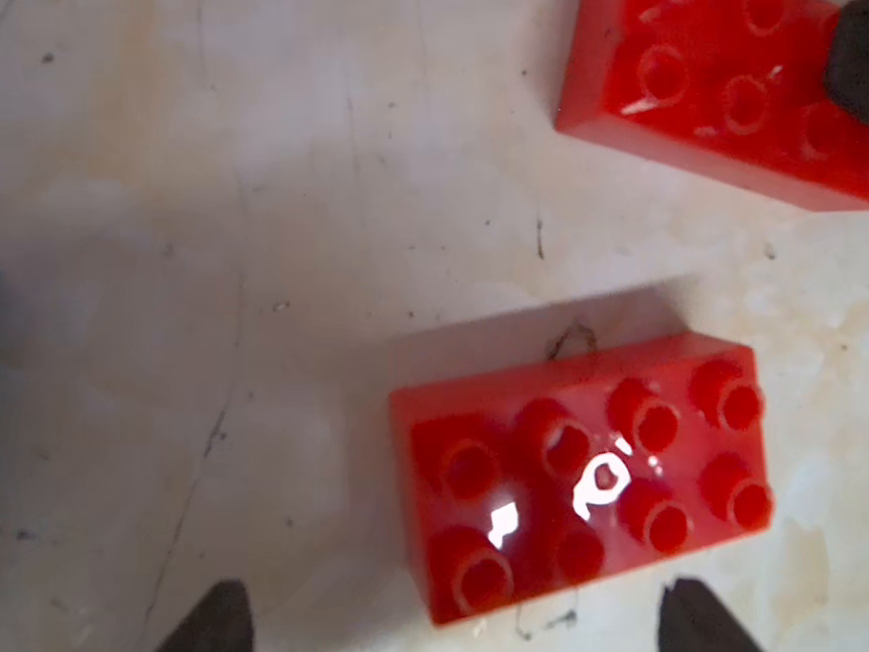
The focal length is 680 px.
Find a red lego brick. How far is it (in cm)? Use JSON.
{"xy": [580, 467], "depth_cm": 10.8}
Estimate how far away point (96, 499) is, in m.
0.108
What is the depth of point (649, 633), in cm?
13.2
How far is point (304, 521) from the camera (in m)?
0.116
